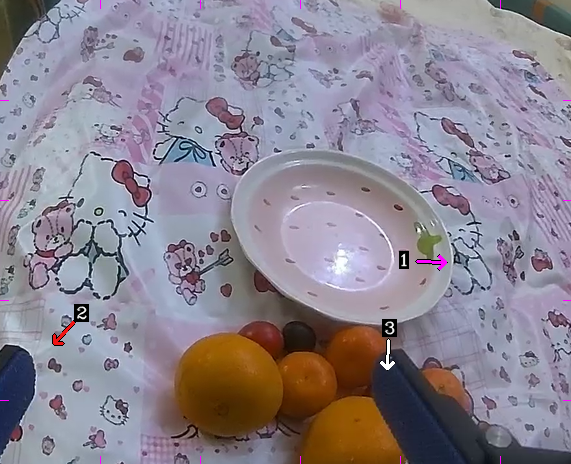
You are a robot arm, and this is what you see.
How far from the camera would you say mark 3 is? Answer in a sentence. Mark 3 has a depth from the camera of 10.4 cm.
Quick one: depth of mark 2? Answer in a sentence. From the viewpoint of this photo, mark 2 is 20.8 cm away.
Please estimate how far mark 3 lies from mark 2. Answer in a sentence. Mark 3 and mark 2 sit about 20.0 cm from each other.
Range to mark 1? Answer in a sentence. The image puts mark 1 at a depth of 33.1 cm.
